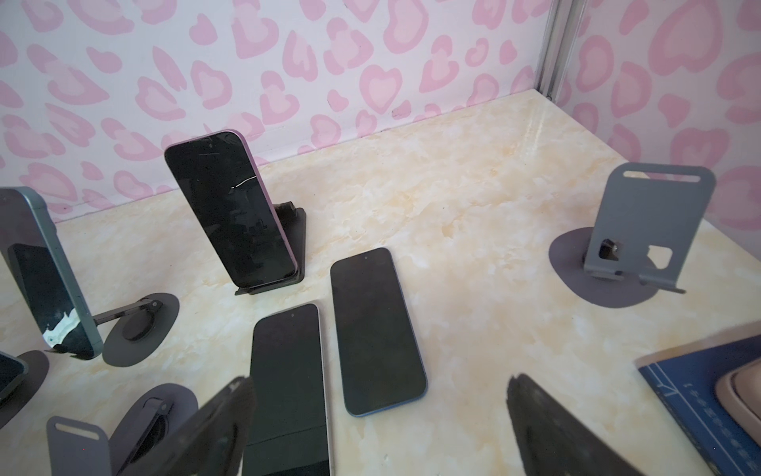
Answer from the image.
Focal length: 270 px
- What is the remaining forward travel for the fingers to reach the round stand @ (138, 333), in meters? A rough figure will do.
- 0.17 meters.
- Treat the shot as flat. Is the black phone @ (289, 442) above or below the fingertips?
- Below.
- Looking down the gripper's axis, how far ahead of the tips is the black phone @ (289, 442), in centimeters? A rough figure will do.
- 6 centimeters.
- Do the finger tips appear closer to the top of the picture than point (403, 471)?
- Yes.
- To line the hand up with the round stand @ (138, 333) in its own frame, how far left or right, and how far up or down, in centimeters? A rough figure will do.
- 27 centimeters left; 14 centimeters down.
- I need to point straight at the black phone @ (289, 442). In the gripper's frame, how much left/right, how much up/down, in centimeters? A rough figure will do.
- 7 centimeters left; 14 centimeters down.
